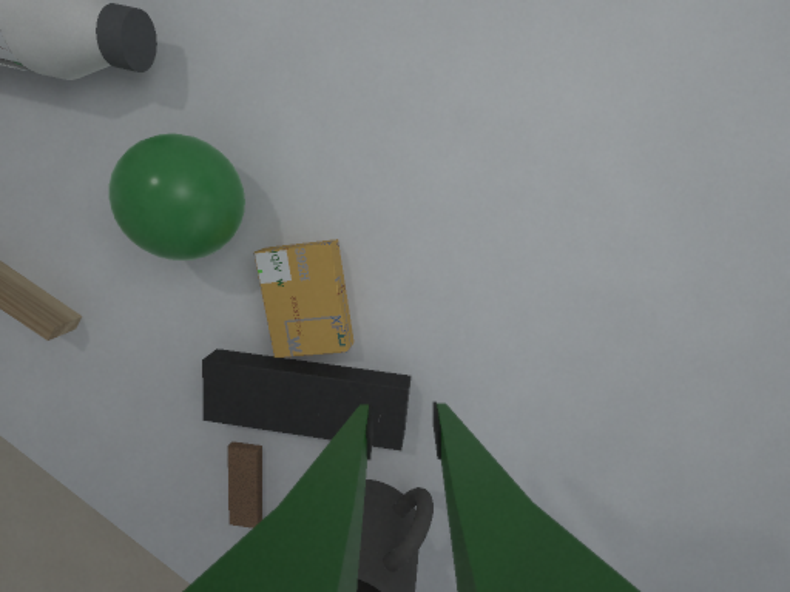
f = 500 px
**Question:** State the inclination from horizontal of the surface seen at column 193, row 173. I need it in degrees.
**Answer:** 49 degrees

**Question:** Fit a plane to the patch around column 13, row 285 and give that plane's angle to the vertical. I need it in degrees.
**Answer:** 0 degrees

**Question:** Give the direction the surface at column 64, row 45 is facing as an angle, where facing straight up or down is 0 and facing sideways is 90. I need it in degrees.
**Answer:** 42 degrees

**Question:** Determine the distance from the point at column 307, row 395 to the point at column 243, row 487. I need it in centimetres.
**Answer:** 10 centimeters

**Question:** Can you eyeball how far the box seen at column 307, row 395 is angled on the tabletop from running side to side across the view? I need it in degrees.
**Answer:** 5 degrees

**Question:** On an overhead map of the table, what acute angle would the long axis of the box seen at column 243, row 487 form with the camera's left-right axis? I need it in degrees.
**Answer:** 86 degrees

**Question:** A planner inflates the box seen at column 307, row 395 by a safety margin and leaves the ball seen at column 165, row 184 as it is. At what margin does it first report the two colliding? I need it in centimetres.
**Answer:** 7 centimeters

